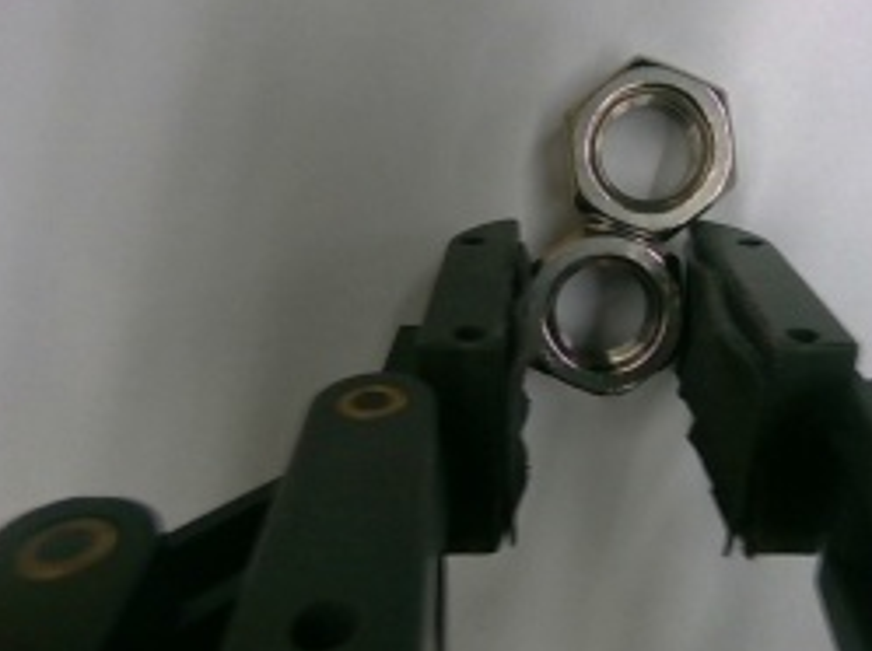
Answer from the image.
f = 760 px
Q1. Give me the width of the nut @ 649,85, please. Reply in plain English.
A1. To grasp the nut @ 649,85, the gripper must open about 21 mm.

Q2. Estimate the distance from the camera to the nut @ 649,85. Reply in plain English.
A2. Looking through the camera, the nut @ 649,85 is about 97 mm away.

